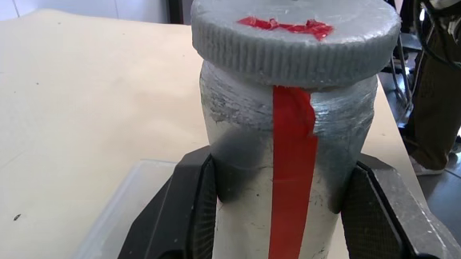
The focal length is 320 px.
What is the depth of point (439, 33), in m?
0.32
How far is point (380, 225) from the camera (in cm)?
6.8
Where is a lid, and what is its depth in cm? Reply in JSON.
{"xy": [295, 28], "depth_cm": 6.3}
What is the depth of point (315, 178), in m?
0.07
